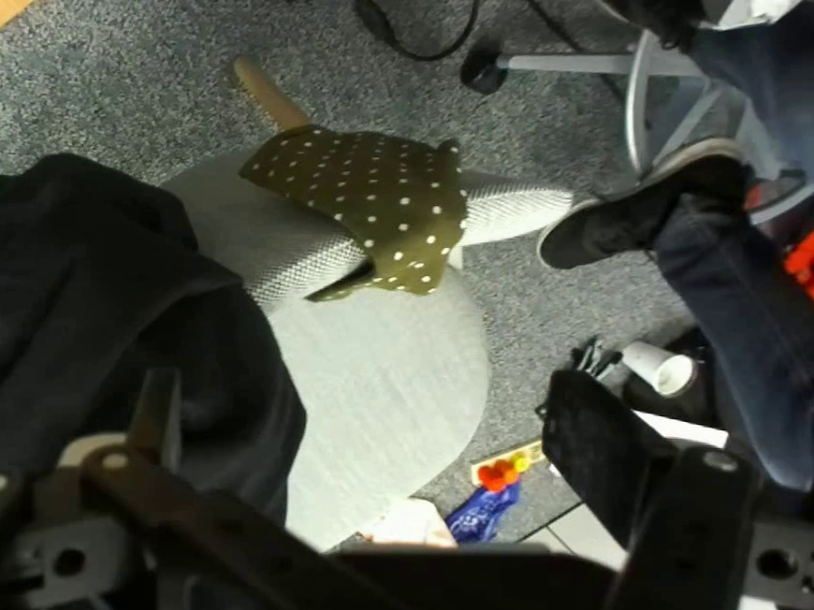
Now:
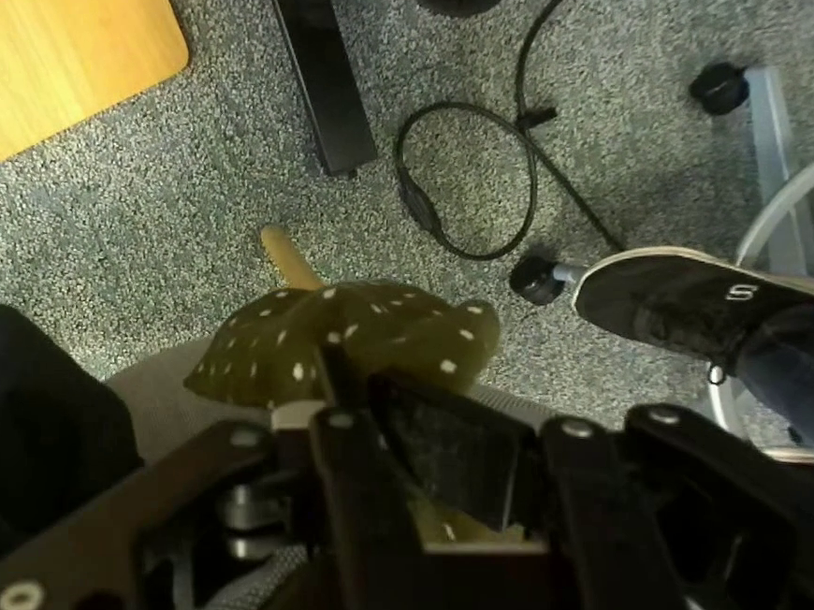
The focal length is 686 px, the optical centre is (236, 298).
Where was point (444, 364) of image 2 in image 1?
moved
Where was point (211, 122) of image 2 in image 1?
out of view
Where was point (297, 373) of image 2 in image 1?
moved
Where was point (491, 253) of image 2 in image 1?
[442, 52]
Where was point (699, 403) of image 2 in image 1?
[634, 162]
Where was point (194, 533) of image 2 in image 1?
on the gripper
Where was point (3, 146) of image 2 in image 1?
out of view
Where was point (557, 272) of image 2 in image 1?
[499, 62]
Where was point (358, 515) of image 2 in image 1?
on the gripper
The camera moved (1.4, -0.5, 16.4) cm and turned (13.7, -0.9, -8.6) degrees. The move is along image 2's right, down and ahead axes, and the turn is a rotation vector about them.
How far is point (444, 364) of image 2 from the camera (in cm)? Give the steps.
Match in image 1: it moved, so can't triangulate
Depth by eye ≈ 15.9 cm
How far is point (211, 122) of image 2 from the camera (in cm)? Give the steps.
Match in image 1: out of view, so can't triangulate
Depth by eye ≈ 92.9 cm
